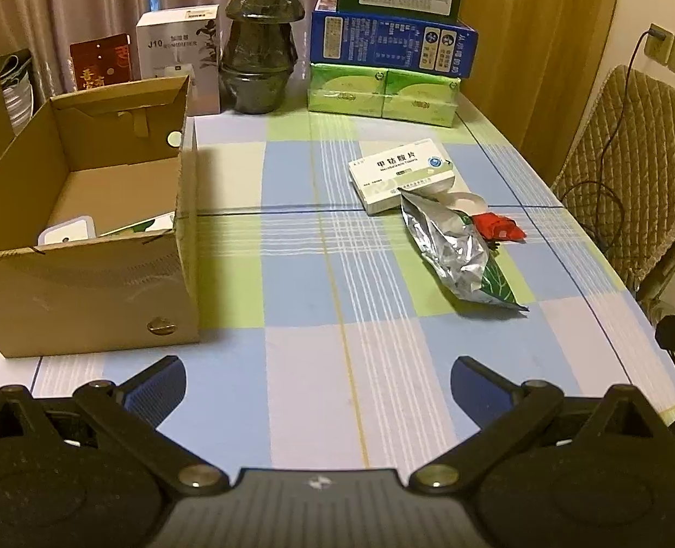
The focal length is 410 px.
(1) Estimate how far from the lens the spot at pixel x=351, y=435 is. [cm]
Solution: 29.8 cm.
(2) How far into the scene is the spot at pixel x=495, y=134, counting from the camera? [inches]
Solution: 27.7 in.
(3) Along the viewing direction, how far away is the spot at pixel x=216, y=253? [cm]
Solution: 42.6 cm.
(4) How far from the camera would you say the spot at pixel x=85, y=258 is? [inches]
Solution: 9.6 in.
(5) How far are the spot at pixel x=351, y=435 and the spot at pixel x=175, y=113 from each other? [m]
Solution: 0.460 m.
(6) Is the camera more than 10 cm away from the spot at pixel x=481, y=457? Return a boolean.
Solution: False
